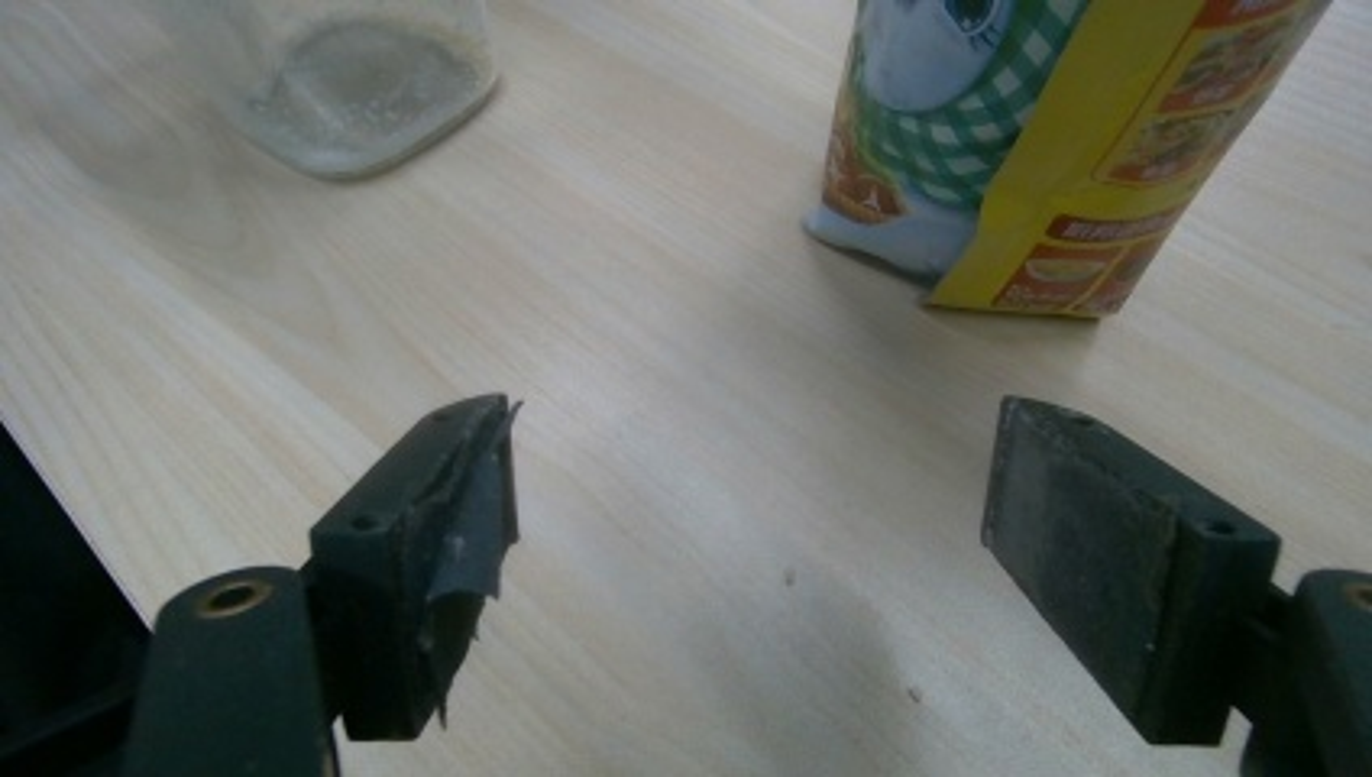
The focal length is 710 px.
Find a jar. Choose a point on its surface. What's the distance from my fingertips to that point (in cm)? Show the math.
Where the fingertips would meet: at (740, 429), depth ≈ 11.2 cm
Jar: at (344, 79), depth ≈ 22.1 cm
Ahead = object depth - fingertip depth = 22.1 - 11.2 = 10.9 cm
Right of the fingertips ≈ -11.6 cm
Down from the fingertips ≈ -10.4 cm
Straight-line distance = √(ahead² + right² + down²) = √(10.9² + (-11.6)² + (-10.4)²) = 19.0 cm
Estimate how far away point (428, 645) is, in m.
0.070
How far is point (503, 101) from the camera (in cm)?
21.6
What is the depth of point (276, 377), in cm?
16.4
